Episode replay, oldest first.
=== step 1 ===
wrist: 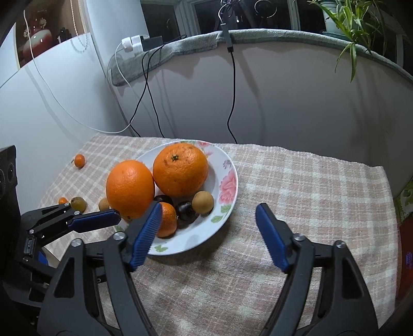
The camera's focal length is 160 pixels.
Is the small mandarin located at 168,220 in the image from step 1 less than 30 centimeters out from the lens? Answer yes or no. yes
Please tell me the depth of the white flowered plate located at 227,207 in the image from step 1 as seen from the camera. The camera is separated from the white flowered plate located at 227,207 in the image from step 1 by 16.0 centimeters.
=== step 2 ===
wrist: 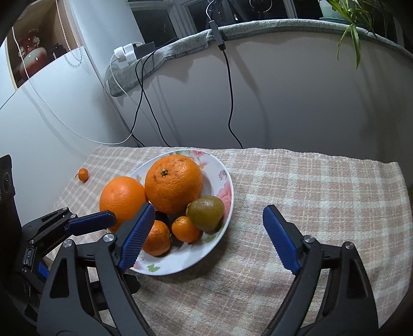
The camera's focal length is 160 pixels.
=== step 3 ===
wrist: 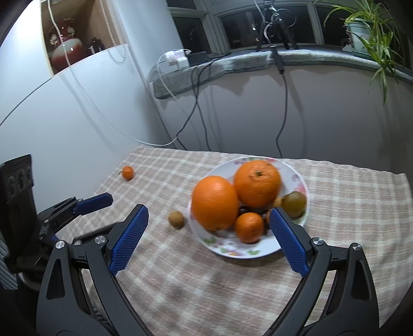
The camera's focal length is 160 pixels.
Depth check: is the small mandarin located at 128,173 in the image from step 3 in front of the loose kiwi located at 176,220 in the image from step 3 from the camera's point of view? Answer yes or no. no
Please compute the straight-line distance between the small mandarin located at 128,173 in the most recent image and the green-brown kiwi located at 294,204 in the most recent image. Going straight from the small mandarin located at 128,173 in the most recent image to the green-brown kiwi located at 294,204 in the most recent image covers 40.0 centimeters.
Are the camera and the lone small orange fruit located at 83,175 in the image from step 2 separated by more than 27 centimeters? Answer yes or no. yes
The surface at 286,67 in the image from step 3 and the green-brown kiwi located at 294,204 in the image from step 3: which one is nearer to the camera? Looking at the surface at 286,67 in the image from step 3 and the green-brown kiwi located at 294,204 in the image from step 3, the camera sits closer to the green-brown kiwi located at 294,204 in the image from step 3.
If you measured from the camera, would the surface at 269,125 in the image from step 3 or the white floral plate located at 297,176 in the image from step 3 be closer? For the surface at 269,125 in the image from step 3 versus the white floral plate located at 297,176 in the image from step 3, closer to the camera is the white floral plate located at 297,176 in the image from step 3.
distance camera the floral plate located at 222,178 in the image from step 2 The depth of the floral plate located at 222,178 in the image from step 2 is 18.2 centimeters.
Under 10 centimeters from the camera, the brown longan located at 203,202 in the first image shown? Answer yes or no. no
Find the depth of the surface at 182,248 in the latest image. The camera is separated from the surface at 182,248 in the latest image by 21.9 centimeters.
